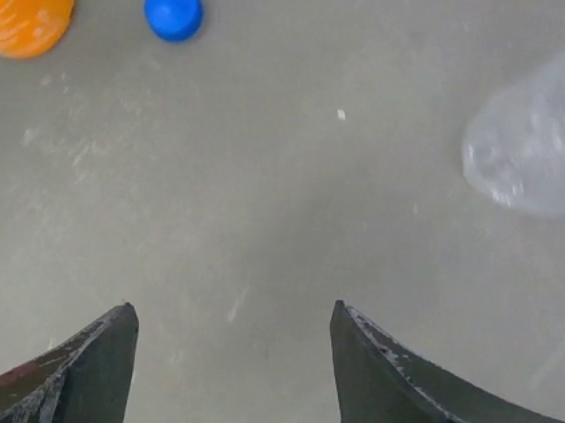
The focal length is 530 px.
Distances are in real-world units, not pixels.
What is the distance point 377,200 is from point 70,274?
176 mm

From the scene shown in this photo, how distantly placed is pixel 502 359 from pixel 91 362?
0.786ft

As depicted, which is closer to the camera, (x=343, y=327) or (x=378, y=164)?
(x=343, y=327)

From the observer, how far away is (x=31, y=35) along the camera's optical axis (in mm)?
270

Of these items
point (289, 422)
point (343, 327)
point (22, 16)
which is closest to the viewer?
point (343, 327)

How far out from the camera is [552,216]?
0.924 ft

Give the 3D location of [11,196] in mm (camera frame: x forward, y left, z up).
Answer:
(291, 156, 9)

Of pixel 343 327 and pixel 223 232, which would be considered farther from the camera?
pixel 223 232

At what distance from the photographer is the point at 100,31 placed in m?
0.294

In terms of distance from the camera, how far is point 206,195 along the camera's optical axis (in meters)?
0.288

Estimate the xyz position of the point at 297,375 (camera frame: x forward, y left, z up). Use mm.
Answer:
(282, -8, -90)

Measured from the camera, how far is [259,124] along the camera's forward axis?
28.9 centimetres

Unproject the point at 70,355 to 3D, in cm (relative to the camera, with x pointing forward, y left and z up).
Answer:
(10.0, 4.2, -2.9)

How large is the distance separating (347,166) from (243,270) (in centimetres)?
7.9

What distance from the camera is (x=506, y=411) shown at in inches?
3.16

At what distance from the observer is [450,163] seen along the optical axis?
0.285 m

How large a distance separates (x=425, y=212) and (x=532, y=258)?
6.0 cm

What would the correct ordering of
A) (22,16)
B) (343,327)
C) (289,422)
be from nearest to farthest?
(343,327)
(22,16)
(289,422)

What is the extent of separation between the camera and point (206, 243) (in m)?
0.287

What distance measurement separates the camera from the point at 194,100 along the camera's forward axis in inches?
11.44

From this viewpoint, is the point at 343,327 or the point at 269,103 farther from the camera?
the point at 269,103

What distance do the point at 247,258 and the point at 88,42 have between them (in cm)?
15.1

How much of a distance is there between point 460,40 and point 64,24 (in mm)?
213
